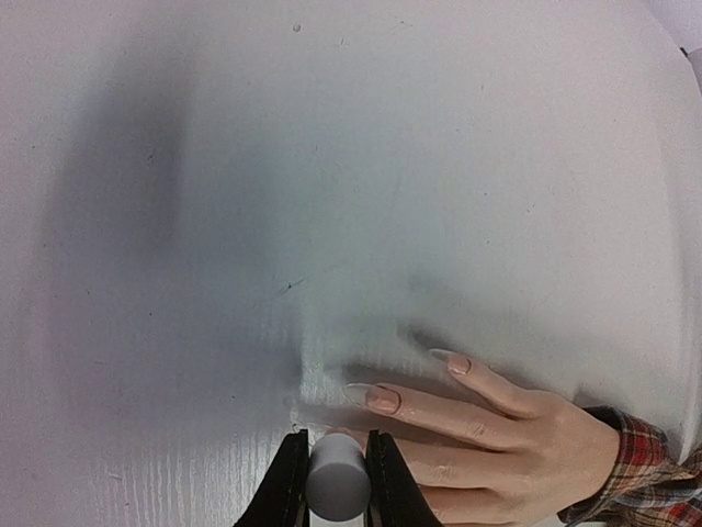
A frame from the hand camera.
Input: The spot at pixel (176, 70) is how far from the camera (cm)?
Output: roughly 13.3 cm
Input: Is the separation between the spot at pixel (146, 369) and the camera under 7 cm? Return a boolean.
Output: false
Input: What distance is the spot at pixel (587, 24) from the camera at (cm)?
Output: roughly 26.6 cm
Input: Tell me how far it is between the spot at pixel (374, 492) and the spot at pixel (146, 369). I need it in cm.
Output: roughly 9.6 cm
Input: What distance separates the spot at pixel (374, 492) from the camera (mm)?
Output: roughly 66 mm
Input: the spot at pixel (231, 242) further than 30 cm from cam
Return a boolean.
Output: false
